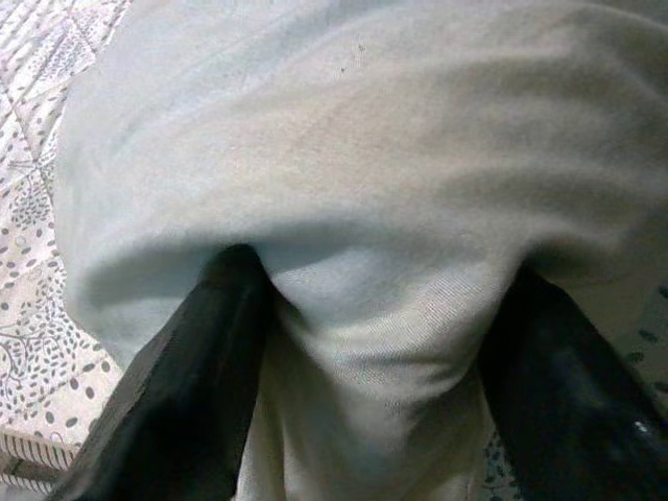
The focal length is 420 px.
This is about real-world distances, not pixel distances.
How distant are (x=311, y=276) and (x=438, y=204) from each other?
25 mm

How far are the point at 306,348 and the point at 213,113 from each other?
0.056 metres

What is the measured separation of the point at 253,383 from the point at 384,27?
69mm

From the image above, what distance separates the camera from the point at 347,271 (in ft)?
0.232

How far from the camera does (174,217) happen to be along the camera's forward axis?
84 millimetres

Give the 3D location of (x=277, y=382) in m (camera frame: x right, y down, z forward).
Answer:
(-0.012, 0.028, 0.089)

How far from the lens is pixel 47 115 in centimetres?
39.3

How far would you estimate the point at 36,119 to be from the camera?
394 millimetres

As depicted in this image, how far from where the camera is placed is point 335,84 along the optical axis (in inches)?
3.03

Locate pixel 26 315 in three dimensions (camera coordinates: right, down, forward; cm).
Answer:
(-21.4, 4.8, 29.8)

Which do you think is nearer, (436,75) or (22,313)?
(436,75)

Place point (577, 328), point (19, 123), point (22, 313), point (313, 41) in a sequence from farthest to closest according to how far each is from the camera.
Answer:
point (19, 123)
point (22, 313)
point (313, 41)
point (577, 328)

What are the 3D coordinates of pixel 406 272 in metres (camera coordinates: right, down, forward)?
(0.011, 0.004, 0.067)

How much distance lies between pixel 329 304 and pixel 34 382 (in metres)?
0.287

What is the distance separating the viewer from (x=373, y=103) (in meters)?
0.071

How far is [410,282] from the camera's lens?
67mm

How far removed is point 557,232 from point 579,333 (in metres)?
0.016

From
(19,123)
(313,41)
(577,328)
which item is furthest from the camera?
(19,123)

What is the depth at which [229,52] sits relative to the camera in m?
0.104

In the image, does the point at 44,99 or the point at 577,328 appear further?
the point at 44,99

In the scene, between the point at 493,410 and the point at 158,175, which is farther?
the point at 158,175

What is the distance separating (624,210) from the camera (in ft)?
0.244
